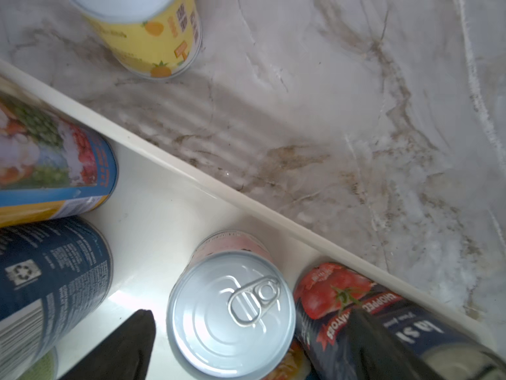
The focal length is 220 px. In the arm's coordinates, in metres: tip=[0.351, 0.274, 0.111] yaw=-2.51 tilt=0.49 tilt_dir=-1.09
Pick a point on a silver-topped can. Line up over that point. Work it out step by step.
Silver-topped can: at (232, 317)
Where the gripper would land: (249, 288)
Gap right in the picture ~ -0.010 m
Gap up in the picture ~ -0.015 m
Picture right, in the arm's axes = (cos(yaw), sin(yaw)) = (cos(-2.51), sin(-2.51)) = (-0.807, -0.590)
Picture up, in the arm's axes = (-sin(yaw), cos(yaw)) = (0.590, -0.807)
Move = gap right * picture right + gap up * picture up = -0.010 * (-0.807, -0.590) + (-0.015) * (0.590, -0.807) = (-0.001, 0.018) m
Target = tip + move = (0.351, 0.274) + (-0.001, 0.018) = (0.350, 0.292) m
Distance to move = sqrt((-0.001)**2 + 0.018**2) = 0.018 m
Lined up already (within 0.02 m)? 0.018 < 0.02, so yes
